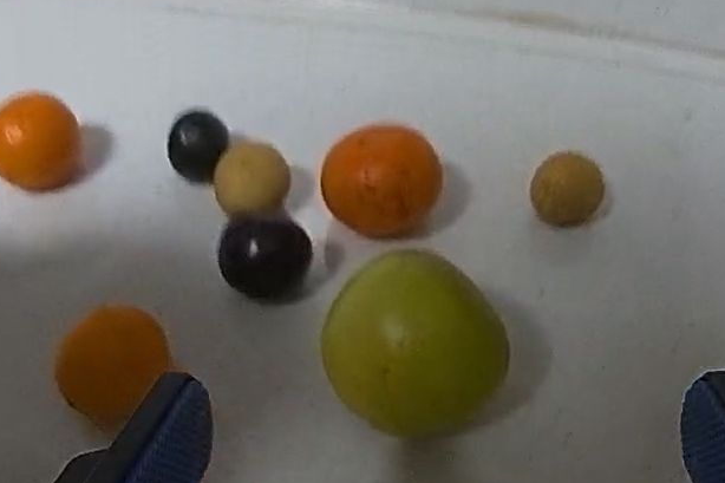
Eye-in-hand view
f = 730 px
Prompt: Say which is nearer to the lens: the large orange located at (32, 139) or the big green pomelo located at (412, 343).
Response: The big green pomelo is nearer the lens.

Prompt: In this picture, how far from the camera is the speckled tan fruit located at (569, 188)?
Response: Its depth is about 25.7 centimeters.

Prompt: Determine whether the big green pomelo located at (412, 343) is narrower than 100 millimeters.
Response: Yes.

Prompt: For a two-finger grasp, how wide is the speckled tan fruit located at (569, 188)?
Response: 2.7 centimeters or so.

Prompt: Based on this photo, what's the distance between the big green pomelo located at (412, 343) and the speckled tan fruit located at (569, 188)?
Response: That's roughly 10.5 centimeters.

